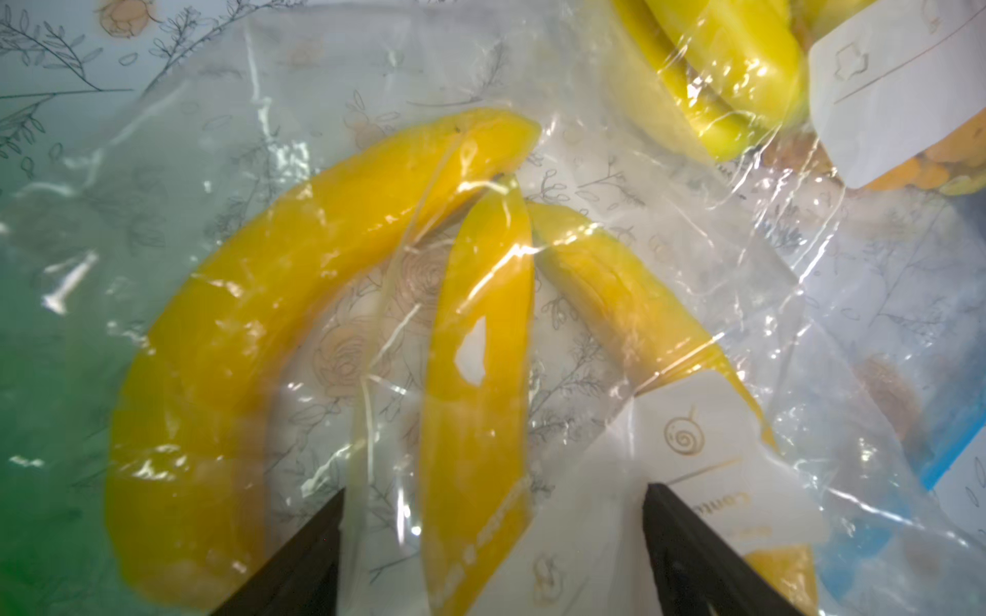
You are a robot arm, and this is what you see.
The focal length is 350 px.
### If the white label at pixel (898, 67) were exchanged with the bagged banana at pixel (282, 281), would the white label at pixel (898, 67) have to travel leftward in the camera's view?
yes

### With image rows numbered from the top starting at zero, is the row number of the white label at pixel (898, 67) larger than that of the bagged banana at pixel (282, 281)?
no

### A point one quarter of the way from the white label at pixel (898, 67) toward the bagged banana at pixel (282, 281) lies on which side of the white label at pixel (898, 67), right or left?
left

